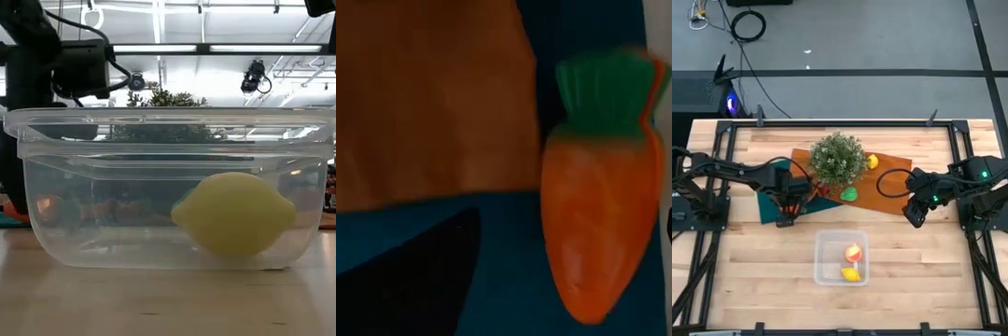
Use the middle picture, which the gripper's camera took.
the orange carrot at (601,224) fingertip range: 2.1 centimetres.
